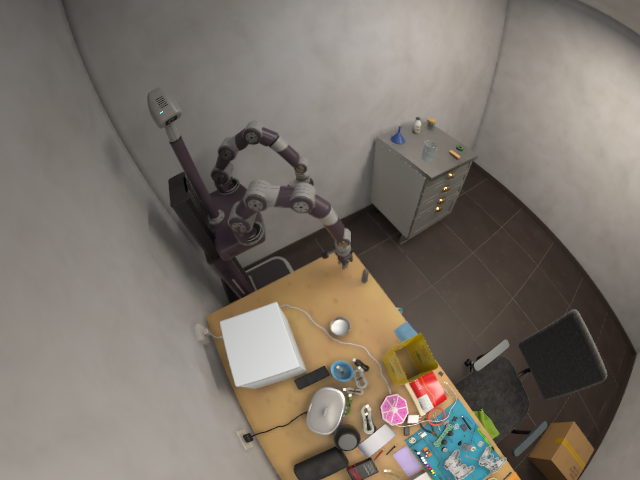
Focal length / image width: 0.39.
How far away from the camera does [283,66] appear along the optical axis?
107.2 centimetres

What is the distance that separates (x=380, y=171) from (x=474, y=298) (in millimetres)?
1360

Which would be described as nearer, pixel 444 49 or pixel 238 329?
pixel 238 329

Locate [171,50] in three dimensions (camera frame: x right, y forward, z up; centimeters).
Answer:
(-65.6, 73.3, 83.7)

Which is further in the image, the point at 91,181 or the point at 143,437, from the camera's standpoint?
the point at 91,181

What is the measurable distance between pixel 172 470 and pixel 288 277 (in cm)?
101.6

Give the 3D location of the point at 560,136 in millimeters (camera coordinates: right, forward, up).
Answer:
(2400, 1492, 1033)

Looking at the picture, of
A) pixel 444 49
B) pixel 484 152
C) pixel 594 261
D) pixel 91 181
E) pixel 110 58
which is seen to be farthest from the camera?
pixel 484 152

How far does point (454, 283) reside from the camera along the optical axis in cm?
192.5

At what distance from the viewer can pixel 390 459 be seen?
71.0cm

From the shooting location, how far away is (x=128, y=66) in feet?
2.185

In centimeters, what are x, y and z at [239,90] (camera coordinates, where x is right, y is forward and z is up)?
(-40.8, 106.0, 75.8)

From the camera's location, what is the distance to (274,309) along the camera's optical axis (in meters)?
0.926

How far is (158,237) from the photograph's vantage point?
1.019 m

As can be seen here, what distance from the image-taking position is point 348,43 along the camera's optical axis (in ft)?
3.649

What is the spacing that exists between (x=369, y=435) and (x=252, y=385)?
1.719ft

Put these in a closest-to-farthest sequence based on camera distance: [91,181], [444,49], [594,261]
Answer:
1. [91,181]
2. [444,49]
3. [594,261]

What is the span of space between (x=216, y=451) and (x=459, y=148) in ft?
7.247

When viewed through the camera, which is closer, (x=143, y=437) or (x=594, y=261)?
(x=143, y=437)

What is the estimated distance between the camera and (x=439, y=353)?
1.604 meters

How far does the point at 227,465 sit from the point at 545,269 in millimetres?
3018

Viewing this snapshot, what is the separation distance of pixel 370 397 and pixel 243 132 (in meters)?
1.245

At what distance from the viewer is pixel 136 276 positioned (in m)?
0.665
